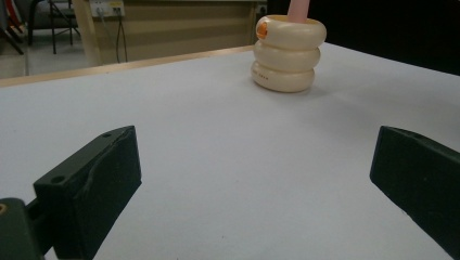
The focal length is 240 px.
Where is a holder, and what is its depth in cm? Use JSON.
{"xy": [286, 53], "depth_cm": 33.0}
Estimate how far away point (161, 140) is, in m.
0.244
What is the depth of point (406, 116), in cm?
32.9
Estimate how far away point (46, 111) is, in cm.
27.4
